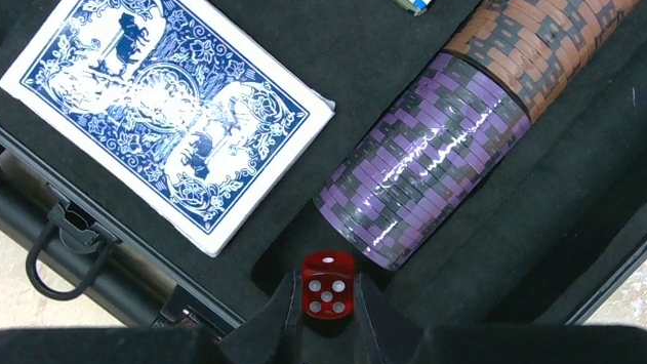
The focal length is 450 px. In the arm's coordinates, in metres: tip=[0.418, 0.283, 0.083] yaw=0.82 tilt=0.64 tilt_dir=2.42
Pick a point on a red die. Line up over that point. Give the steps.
Red die: at (327, 294)
Where the gripper would land: (329, 279)
Error right in the image ≈ 0.000 m
Error up in the image ≈ -0.003 m
Image right, in the arm's axes = (cos(yaw), sin(yaw)) = (cos(0.82), sin(0.82)) = (0.682, 0.731)
Image up, in the arm's axes = (-sin(yaw), cos(yaw)) = (-0.731, 0.682)
Move = error right × image right + error up × image up = 0.000 × (0.682, 0.731) + (-0.003) × (-0.731, 0.682) = (0.002, -0.002) m
Target = tip + move = (0.418, 0.283) + (0.002, -0.002) = (0.420, 0.281) m
Length of the move = √(0.002² + (-0.002)²) = 0.003 m
Already lined up (within 0.02 m)? 0.003 < 0.02, so yes
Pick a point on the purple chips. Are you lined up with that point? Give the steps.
Purple chips: at (417, 164)
Where the gripper would land: (329, 279)
Error right in the image ≈ 0.028 m
Error up in the image ≈ 0.037 m
Image right, in the arm's axes = (cos(yaw), sin(yaw)) = (cos(0.82), sin(0.82)) = (0.682, 0.731)
Image up, in the arm's axes = (-sin(yaw), cos(yaw)) = (-0.731, 0.682)
Move = error right × image right + error up × image up = 0.028 × (0.682, 0.731) + 0.037 × (-0.731, 0.682) = (-0.008, 0.046) m
Target = tip + move = (0.418, 0.283) + (-0.008, 0.046) = (0.410, 0.329) m
Length of the move = √((-0.008)² + 0.046²) = 0.047 m
Lined up (within 0.02 m)? 0.047 ≥ 0.02, so no
